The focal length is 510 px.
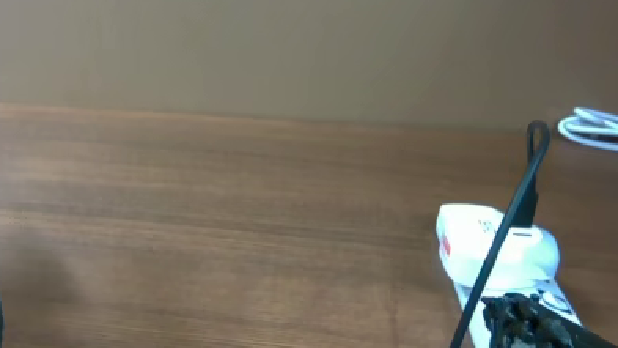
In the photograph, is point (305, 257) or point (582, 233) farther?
point (582, 233)

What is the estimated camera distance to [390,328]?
35.5 cm

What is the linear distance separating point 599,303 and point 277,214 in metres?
0.247

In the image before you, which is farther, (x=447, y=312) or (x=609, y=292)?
(x=609, y=292)

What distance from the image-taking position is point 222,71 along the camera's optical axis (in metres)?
0.610

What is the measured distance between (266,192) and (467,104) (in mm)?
294

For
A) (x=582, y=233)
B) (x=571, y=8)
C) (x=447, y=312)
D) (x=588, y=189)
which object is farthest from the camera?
(x=571, y=8)

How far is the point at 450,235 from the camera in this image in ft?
1.227

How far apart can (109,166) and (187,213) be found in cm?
12.2

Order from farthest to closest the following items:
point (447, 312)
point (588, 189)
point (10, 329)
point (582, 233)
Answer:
1. point (588, 189)
2. point (582, 233)
3. point (447, 312)
4. point (10, 329)

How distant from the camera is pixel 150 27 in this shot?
58.0 cm

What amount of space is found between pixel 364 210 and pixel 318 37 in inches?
8.96

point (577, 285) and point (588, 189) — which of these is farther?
point (588, 189)

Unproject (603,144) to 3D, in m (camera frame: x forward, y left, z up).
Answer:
(0.630, -0.337, 0.037)

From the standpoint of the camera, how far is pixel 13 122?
1.889 ft

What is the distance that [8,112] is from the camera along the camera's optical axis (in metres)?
0.601

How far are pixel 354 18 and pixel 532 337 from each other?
533 mm

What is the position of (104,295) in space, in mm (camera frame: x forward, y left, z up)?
(352, 144, -85)

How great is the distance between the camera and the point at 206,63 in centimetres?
60.5

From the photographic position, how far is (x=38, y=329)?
321 mm

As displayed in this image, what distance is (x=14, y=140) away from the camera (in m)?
0.537

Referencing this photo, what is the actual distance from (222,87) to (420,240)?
31.1cm

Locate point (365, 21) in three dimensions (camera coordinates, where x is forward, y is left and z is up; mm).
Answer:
(583, -64, 175)
